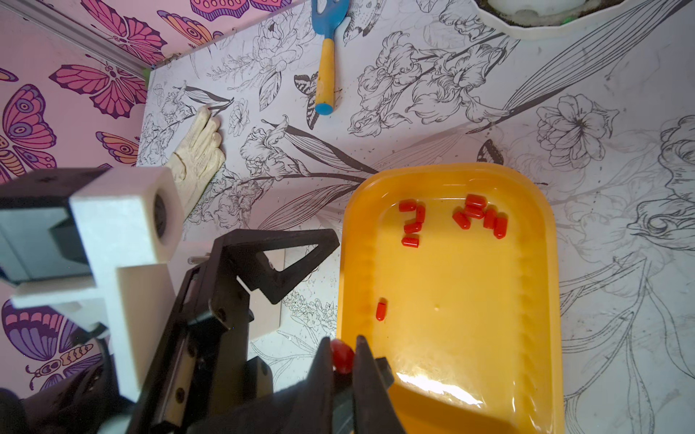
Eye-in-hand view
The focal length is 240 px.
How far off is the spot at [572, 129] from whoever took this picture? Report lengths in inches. 8.7 inches
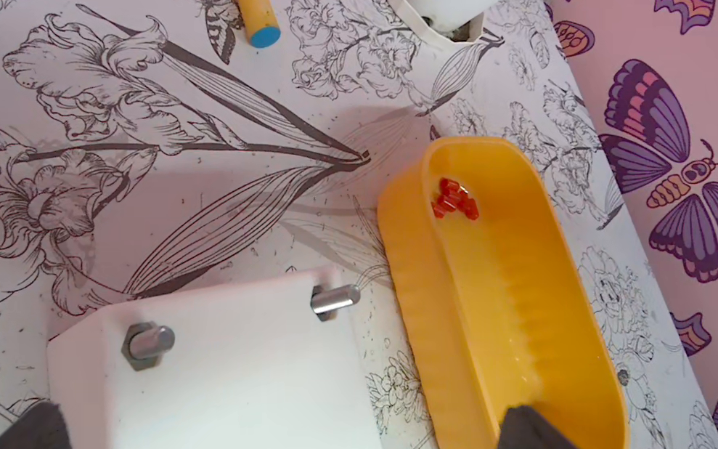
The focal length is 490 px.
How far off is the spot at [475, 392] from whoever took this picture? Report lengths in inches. 13.4 inches
